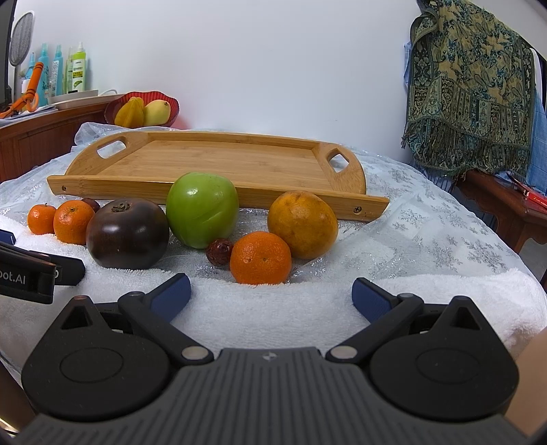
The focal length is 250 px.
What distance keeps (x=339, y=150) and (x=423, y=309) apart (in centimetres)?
30.7

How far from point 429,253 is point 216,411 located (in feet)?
0.771

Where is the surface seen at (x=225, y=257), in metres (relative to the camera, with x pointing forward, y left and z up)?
(0.168, 0.031, -0.026)

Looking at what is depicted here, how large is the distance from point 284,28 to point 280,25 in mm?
16

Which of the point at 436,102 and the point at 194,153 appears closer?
the point at 194,153

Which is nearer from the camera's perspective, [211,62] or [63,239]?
[63,239]

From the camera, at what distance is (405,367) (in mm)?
47

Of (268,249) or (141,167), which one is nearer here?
(268,249)

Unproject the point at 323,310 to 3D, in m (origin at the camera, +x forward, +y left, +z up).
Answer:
(0.134, -0.029, -0.051)

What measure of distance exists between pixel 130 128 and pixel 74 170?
1.193 ft

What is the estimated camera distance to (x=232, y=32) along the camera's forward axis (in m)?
0.617

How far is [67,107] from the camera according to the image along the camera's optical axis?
0.441 m

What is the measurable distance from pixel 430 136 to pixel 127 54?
39.00 inches

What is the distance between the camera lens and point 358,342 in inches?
2.43

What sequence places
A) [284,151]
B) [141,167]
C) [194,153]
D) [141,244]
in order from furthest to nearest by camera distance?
[284,151], [194,153], [141,167], [141,244]

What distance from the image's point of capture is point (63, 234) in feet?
0.505

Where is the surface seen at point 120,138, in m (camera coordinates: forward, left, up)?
(0.352, 0.249, 0.133)

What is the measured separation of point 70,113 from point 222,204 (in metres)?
0.577

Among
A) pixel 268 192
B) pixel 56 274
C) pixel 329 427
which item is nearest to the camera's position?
pixel 329 427

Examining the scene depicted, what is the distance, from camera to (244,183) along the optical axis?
22.5cm

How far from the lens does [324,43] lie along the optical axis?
0.622 meters

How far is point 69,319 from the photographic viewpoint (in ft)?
0.203

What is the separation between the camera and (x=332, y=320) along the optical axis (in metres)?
0.128
